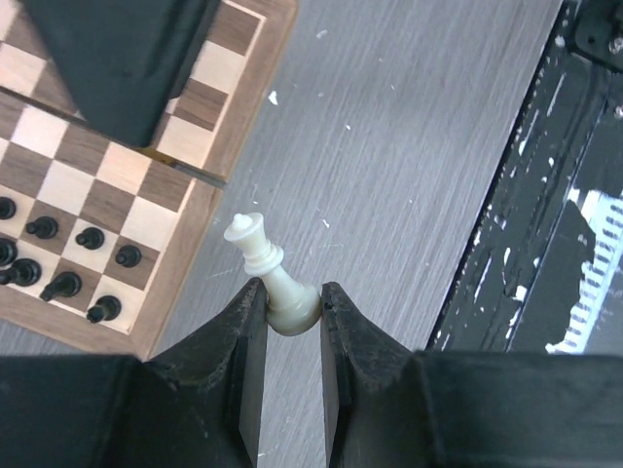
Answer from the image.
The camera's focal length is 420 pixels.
Relative to the camera, is pixel 43,143 nearer than pixel 536,244?
=> yes
Relative to the camera, is pixel 257,333 nearer than pixel 54,141?
=> yes
i need the depth for pixel 37,282
Answer in meters.
=> 0.280 m
Range to pixel 256,157 in meters?
=> 0.328 m
i need the depth for pixel 18,84
Answer in meters.
=> 0.278 m
